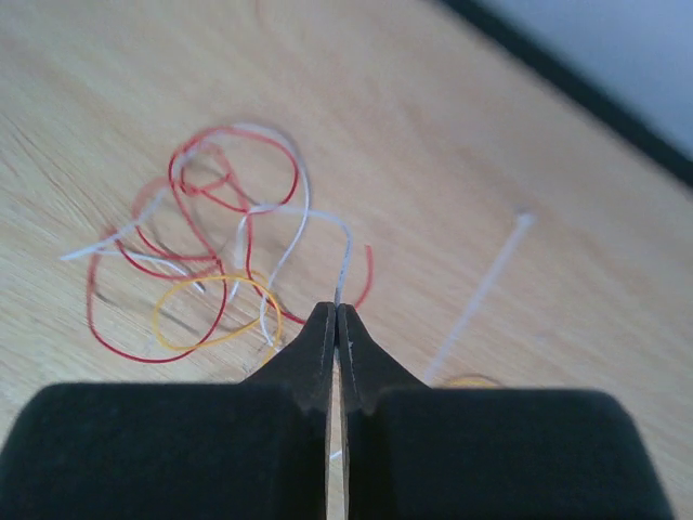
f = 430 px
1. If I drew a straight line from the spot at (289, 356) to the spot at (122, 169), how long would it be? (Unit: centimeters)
about 23.0 cm
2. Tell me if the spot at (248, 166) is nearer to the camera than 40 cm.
yes
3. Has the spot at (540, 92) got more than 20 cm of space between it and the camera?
yes
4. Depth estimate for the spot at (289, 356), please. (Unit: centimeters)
about 9.5 cm
